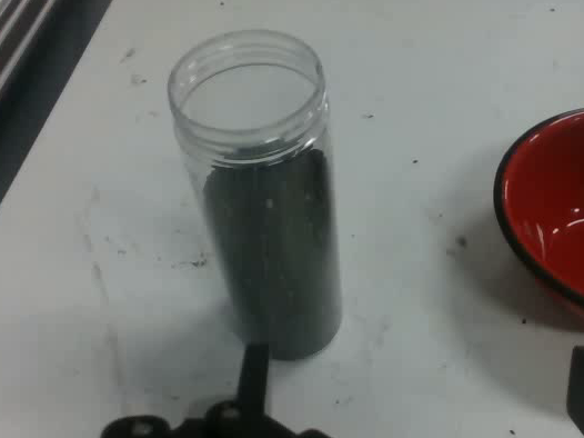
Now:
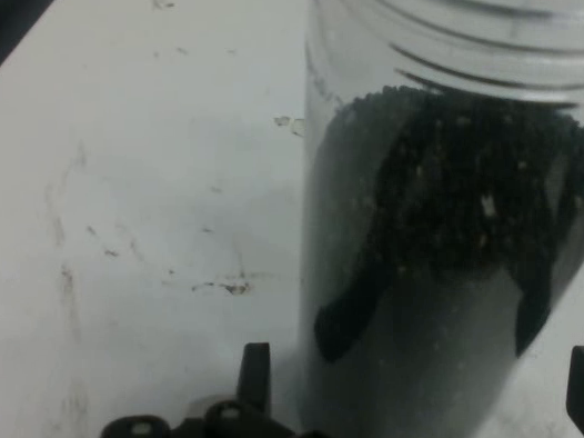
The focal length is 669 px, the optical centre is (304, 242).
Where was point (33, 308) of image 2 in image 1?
[79, 289]
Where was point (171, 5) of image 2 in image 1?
[144, 81]
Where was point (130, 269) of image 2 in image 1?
[134, 260]
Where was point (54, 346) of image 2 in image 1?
[94, 309]
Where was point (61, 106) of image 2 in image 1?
[79, 162]
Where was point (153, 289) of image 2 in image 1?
[149, 270]
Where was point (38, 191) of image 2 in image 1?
[72, 219]
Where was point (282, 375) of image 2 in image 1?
[228, 309]
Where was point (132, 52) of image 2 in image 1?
[121, 118]
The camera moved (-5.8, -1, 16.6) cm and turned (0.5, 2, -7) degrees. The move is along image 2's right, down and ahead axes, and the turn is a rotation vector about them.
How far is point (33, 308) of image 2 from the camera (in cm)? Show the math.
In image 1: (79, 289)
Lens distortion: small
Without the rotation = (79, 289) rotated by (-0.5, -2, 7) degrees = (48, 266)
Shift in y = 266 - 308 = -42 px
Pixels from centre = 266 - 242 = 24 px
Depth = (focal length × move down - pixels from centre × move ahead) / shift = (669 × (-1) - 24 × 16.6) / (-42) = (-669 - 398.4) / (-42) = -1067.4 / (-42) = 25.4 cm
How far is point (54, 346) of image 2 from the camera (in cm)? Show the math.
In image 1: (94, 309)
Lens distortion: small
Without the rotation = (94, 309) rotated by (-0.5, -2, 7) degrees = (61, 288)
Shift in y = 288 - 346 = -58 px
Pixels from centre = 288 - 242 = 46 px
Depth = (focal length × move down - pixels from centre × move ahead) / shift = (669 × (-1) - 46 × 16.6) / (-58) = (-669 - 763.6) / (-58) = -1432.6 / (-58) = 24.7 cm
